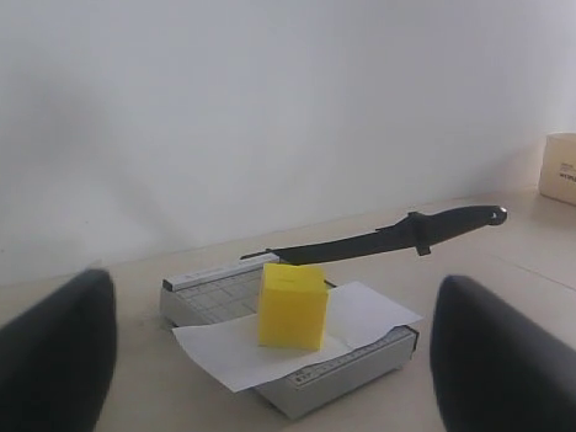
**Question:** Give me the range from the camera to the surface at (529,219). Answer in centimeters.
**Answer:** ~120.1 cm

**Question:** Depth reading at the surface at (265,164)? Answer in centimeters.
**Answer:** ~89.6 cm

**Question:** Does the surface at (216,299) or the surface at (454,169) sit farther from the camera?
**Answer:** the surface at (454,169)

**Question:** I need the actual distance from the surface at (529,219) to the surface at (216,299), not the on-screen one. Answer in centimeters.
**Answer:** ~78.3 cm

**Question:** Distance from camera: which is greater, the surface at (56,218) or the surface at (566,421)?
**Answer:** the surface at (56,218)

